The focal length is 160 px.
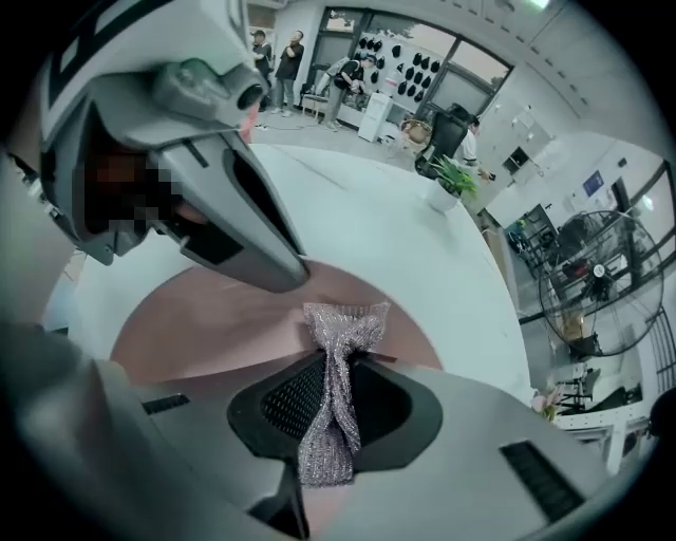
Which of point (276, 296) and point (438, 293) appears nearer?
point (276, 296)

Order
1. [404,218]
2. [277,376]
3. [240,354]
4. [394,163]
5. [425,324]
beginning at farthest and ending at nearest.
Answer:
[394,163]
[404,218]
[425,324]
[240,354]
[277,376]

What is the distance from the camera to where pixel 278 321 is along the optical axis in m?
0.11

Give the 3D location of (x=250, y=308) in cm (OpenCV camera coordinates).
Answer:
(-6.6, 2.7, 10.8)

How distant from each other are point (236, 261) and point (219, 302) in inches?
2.25

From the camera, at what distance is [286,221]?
0.10 meters

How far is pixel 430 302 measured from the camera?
168mm

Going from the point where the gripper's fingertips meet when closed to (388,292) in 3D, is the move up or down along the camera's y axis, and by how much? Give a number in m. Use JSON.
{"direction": "up", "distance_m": 0.032}

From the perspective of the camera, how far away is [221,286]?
0.10 m

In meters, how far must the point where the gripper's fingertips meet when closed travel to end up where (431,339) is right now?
0.11

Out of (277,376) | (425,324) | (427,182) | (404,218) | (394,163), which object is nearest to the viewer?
(277,376)

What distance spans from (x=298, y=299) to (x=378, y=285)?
0.08 metres

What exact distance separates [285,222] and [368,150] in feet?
8.92

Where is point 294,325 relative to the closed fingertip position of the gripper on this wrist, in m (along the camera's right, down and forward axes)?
(-0.027, -0.012, 0.009)

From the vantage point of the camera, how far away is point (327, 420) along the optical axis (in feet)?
0.26

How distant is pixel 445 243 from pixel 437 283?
8.8cm

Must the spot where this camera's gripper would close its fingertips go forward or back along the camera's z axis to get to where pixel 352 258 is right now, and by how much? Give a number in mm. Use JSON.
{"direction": "forward", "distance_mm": 58}

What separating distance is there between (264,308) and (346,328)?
63 millimetres

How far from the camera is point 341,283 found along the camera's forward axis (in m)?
0.11

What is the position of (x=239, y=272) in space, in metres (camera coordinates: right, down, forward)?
(-0.050, 0.000, 0.072)

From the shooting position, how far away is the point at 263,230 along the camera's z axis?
0.07m

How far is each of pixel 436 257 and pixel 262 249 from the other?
0.22 m

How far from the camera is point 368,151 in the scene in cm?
204.0

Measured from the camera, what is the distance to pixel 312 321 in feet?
0.38

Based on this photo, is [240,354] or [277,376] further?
[240,354]

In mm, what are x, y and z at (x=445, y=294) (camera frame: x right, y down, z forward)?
(135, 28, 180)

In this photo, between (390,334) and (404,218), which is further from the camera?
(404,218)
